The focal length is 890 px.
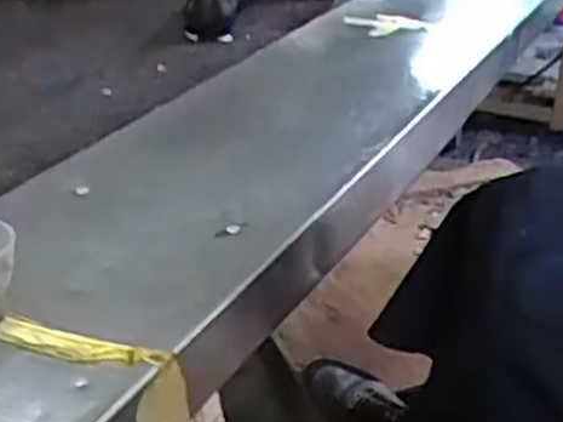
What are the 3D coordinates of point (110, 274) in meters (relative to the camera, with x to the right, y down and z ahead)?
(-0.113, 0.043, 0.602)

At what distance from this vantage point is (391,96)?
886mm

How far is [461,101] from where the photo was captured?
93.7cm

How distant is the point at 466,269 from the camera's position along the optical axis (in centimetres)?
106.2

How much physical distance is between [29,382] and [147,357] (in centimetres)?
6.3

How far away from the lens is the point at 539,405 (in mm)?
905

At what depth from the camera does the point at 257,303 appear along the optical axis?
0.630 m

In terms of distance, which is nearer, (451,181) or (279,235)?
(279,235)

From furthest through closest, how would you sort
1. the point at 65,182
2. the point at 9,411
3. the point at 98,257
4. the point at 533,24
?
the point at 533,24 → the point at 65,182 → the point at 98,257 → the point at 9,411

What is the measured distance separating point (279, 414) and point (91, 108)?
30.56 inches

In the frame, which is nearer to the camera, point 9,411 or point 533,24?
point 9,411

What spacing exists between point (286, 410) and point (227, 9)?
0.729 m

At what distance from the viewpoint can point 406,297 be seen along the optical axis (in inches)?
42.55

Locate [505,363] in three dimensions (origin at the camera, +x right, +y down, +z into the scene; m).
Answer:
(0.231, 0.157, 0.896)

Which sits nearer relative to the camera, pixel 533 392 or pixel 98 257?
pixel 98 257

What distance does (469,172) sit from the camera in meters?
2.072

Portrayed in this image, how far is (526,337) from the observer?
2.896 feet

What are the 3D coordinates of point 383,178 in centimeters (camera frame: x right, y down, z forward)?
(8.7, -2.7, 75.8)

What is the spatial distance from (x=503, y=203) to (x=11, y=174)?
531 millimetres

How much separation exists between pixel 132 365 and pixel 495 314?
488mm

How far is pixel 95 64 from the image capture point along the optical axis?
1019 millimetres

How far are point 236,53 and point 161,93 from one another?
149 mm

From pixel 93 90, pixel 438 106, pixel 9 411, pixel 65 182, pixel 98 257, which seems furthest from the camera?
pixel 93 90
